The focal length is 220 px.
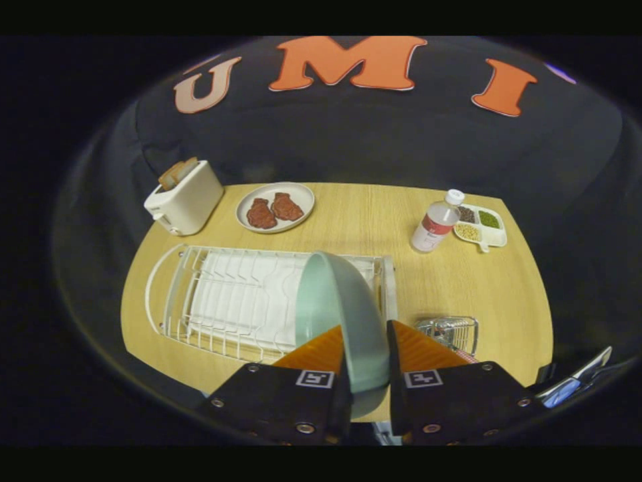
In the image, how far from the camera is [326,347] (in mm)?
104

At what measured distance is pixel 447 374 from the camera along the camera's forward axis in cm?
5.8

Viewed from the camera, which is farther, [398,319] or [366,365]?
[398,319]

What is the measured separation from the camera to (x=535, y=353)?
22.7 cm

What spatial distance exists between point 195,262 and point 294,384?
46.3 cm

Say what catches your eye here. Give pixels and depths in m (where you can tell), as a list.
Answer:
- white toaster (184, 197): 0.413 m
- pale green plate (341, 304)
- bottle (436, 224): 0.324 m
- small wire basket (450, 333)
- white wire dish rack (226, 301)
- wooden table (360, 214): 0.494 m

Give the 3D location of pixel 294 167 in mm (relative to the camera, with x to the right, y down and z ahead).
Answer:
(-83, -238, 595)

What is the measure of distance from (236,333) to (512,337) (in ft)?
1.792

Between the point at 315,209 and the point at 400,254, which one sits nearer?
the point at 400,254

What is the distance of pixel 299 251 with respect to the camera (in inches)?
17.50

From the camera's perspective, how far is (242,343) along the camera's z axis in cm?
33.9

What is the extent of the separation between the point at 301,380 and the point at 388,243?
0.407 meters

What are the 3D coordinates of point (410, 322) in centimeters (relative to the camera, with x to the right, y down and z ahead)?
(15.3, 16.7, 34.0)

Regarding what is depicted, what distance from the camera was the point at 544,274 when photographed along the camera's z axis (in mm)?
585

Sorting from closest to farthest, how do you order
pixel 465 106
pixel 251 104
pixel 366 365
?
pixel 366 365
pixel 465 106
pixel 251 104

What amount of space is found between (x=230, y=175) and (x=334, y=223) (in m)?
0.418

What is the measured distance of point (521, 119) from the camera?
0.285m

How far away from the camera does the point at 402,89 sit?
34.0 centimetres
